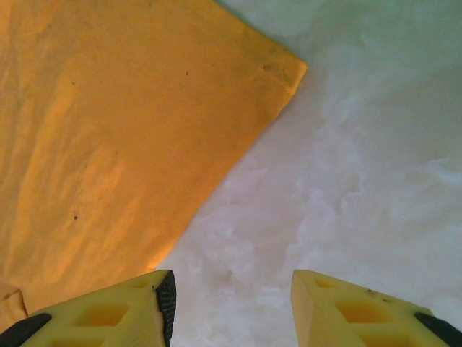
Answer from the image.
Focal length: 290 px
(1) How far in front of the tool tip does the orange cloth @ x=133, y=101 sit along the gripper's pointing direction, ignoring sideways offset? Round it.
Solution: About 7 inches
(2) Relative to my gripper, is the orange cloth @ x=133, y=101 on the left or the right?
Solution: Left
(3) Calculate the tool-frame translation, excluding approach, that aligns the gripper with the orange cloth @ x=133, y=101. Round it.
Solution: Left: 3 inches and up: 1 inch
